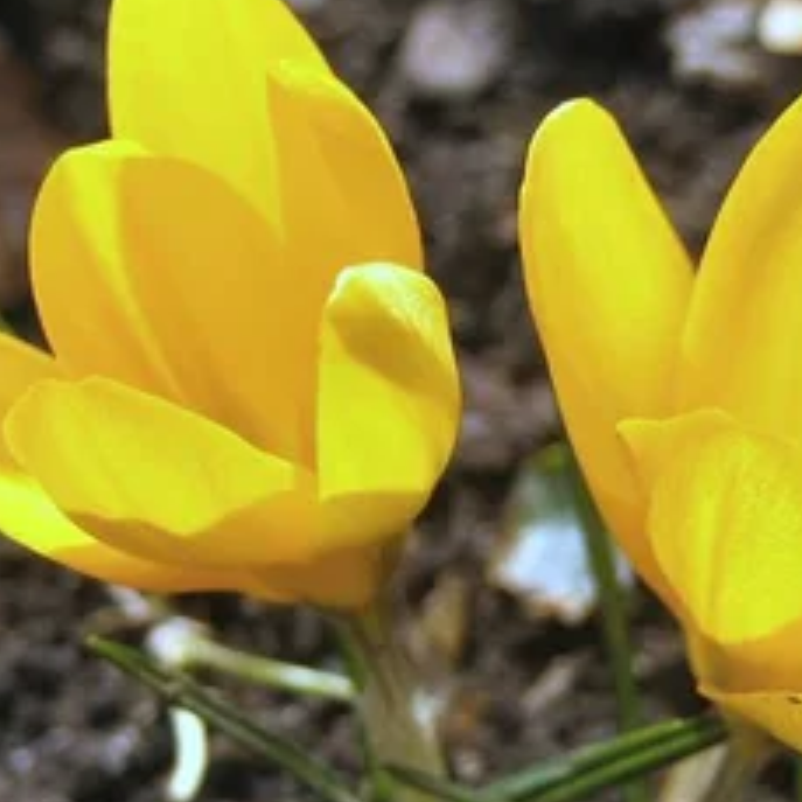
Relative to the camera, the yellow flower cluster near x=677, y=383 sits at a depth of 24 centimetres.
